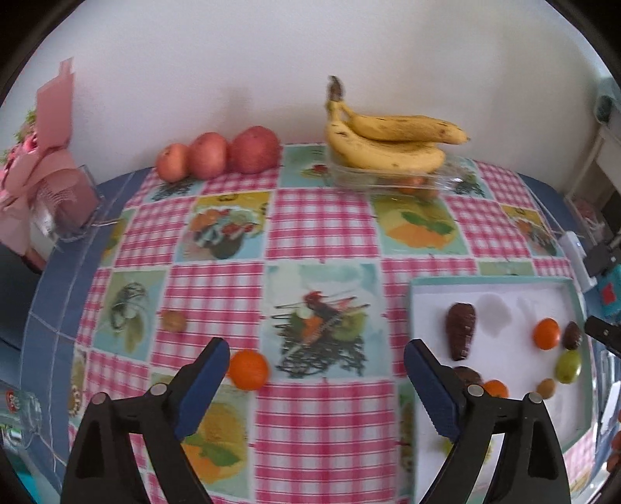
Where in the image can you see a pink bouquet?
(43, 163)

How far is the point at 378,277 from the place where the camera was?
241 millimetres

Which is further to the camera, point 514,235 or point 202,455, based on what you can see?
point 514,235

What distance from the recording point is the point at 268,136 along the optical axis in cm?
30.7

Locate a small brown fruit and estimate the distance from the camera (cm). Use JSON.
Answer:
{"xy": [174, 320], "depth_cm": 20.6}

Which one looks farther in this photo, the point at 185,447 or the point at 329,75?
the point at 329,75

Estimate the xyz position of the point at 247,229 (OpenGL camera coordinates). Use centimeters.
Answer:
(-8.1, 5.2, -27.8)

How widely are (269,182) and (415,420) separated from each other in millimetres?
341

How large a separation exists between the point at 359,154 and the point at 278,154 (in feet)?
0.561

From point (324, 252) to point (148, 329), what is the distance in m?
0.220

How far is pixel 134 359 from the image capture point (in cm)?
20.0

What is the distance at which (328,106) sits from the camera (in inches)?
9.73

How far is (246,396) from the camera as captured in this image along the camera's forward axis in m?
0.188

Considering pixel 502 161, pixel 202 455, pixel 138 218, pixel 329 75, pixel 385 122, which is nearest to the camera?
pixel 202 455

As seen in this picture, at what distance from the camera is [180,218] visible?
294 mm

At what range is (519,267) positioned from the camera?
0.768ft

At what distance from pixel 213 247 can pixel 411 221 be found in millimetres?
246

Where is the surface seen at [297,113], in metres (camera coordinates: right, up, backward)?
(-0.029, 0.270, -0.338)

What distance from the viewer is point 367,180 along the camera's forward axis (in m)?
0.264

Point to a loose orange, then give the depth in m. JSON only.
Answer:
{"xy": [248, 369], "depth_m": 0.175}
